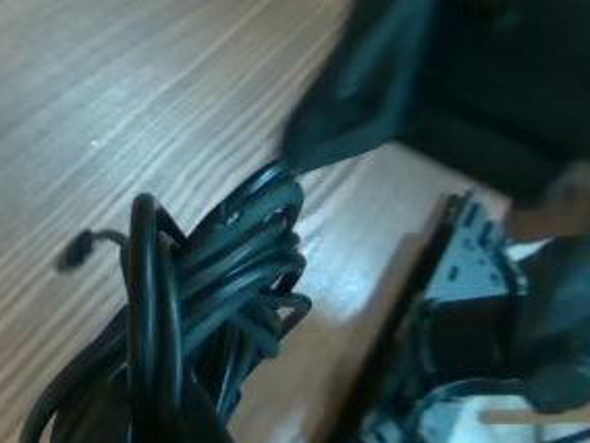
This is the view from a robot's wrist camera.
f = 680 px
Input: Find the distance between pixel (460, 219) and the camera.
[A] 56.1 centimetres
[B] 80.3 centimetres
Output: A
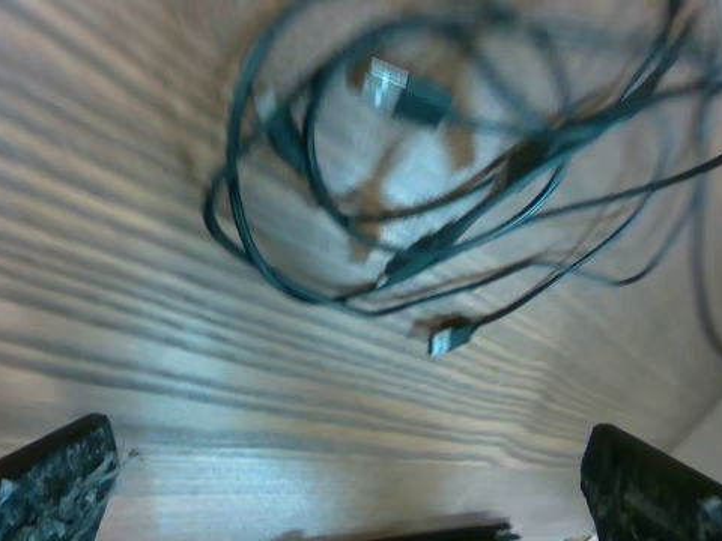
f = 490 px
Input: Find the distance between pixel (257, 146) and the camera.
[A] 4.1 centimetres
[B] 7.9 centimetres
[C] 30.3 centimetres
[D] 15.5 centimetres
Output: D
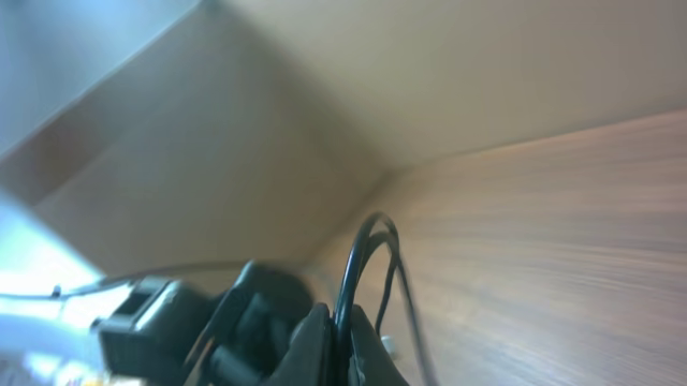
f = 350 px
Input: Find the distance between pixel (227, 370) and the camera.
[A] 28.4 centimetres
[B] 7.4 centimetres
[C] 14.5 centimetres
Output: A
